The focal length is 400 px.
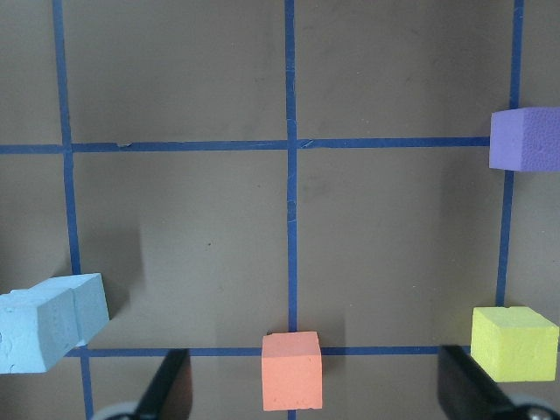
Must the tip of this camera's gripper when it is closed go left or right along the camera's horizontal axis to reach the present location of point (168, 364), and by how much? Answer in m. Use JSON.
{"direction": "left", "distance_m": 0.049}

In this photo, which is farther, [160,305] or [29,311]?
[160,305]

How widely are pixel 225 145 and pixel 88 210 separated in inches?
6.71

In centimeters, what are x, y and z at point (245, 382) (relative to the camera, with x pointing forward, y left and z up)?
(48.2, 4.7, -20.9)

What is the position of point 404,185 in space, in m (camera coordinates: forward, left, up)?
(0.447, -0.132, 0.024)

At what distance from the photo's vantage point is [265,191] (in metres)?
0.449

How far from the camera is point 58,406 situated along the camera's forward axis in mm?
489

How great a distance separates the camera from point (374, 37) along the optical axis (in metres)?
0.424

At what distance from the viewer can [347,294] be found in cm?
46.5

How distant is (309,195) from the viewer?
44.9 cm

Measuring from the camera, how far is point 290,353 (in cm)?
42.1

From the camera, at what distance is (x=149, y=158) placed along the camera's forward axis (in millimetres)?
444

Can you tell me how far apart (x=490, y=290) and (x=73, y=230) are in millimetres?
480

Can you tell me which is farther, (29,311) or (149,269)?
(149,269)

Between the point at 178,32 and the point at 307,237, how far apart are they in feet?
0.850

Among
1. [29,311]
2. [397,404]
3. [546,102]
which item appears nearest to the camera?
[29,311]

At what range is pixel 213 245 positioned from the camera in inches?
18.02

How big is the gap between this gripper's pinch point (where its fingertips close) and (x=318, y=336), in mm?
327

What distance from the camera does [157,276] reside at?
464 mm

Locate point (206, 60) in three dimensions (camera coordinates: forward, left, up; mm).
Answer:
(429, 83, 155)

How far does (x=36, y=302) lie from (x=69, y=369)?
165mm

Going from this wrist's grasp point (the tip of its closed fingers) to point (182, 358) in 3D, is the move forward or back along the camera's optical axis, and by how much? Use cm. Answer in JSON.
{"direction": "back", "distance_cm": 2.2}

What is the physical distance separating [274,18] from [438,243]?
0.994 ft

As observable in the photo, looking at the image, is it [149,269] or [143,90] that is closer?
[143,90]

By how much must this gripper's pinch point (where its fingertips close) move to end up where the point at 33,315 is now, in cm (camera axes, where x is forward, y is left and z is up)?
(19.2, 23.1, -3.5)

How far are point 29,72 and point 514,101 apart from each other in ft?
1.708

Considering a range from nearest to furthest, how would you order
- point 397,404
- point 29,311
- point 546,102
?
1. point 29,311
2. point 546,102
3. point 397,404
